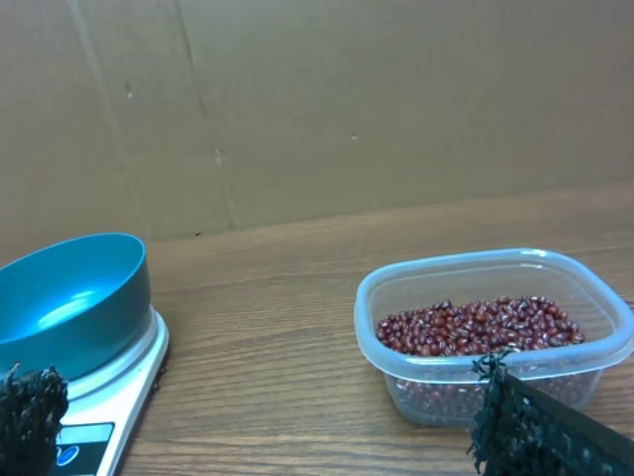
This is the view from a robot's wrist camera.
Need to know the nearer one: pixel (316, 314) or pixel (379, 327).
Pixel (379, 327)

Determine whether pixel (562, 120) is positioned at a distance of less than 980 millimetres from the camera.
Yes

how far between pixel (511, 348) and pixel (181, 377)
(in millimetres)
Approximately 263 millimetres

